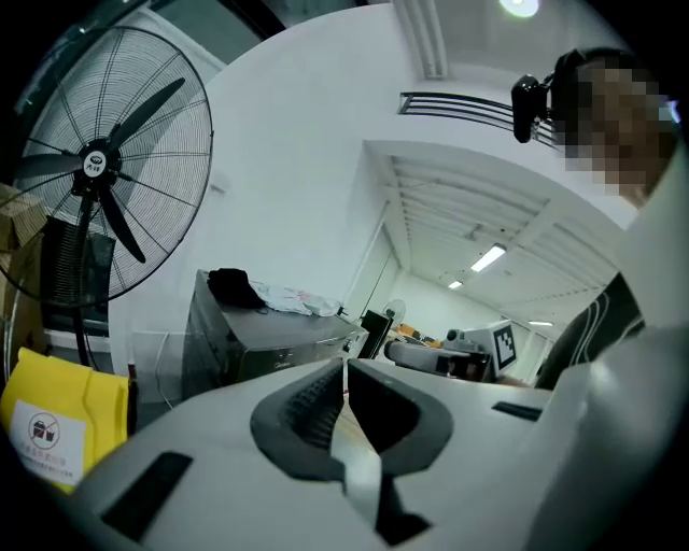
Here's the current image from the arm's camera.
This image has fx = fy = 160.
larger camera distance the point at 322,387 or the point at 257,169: point at 257,169
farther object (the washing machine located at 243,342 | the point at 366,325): point at 366,325
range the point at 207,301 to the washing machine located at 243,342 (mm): 251
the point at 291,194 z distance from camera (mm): 1013
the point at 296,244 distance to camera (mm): 1236
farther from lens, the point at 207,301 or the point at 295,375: point at 207,301
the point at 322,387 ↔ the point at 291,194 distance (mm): 1181
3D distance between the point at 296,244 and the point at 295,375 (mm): 1246
